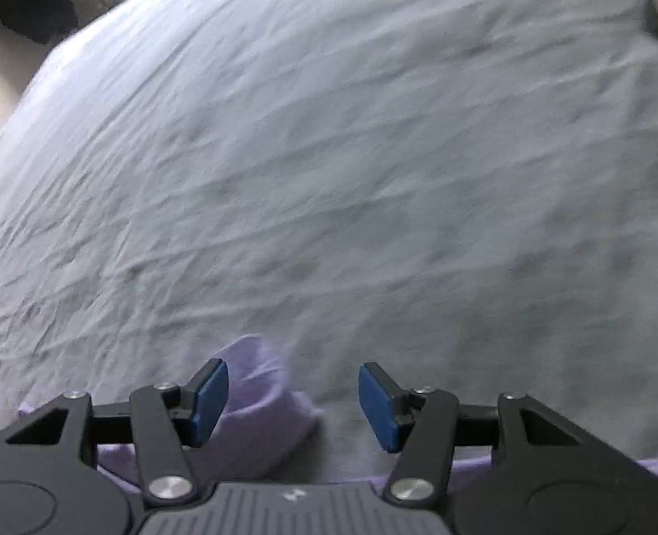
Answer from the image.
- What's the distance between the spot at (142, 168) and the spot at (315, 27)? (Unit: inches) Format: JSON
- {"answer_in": 8.7}
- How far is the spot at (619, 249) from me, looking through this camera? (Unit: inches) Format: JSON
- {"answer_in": 6.0}
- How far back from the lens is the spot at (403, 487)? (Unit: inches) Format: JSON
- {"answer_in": 2.2}
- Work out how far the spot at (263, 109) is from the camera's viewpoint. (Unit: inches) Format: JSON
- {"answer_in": 12.6}
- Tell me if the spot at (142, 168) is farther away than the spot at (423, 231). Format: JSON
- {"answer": true}
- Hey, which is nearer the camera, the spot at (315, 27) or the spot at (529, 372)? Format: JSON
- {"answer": "spot at (529, 372)"}
